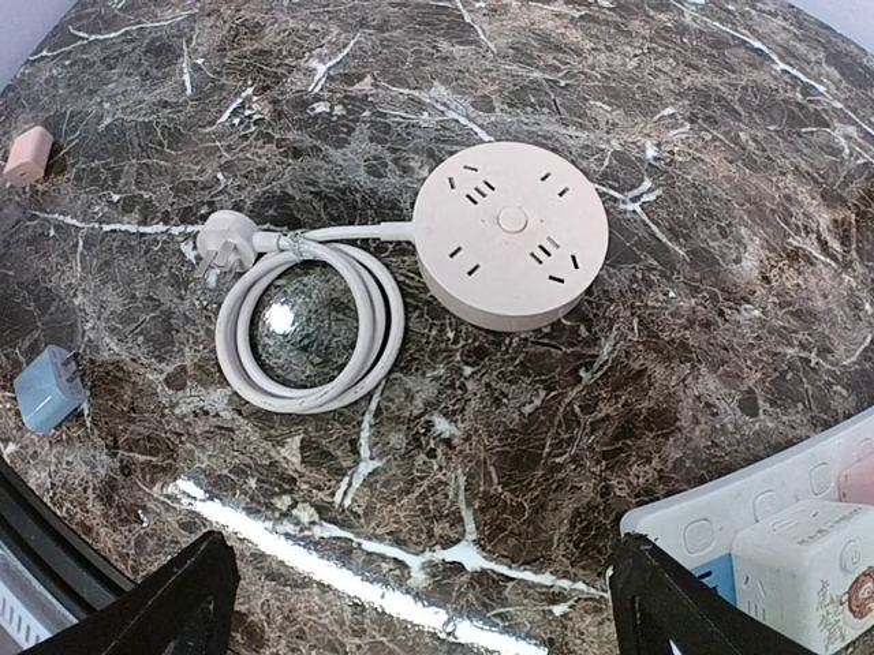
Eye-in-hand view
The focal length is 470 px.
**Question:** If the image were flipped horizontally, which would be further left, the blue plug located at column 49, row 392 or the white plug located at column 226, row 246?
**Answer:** The white plug.

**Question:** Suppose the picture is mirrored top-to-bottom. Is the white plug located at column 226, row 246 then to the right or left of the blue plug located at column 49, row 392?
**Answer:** Right.

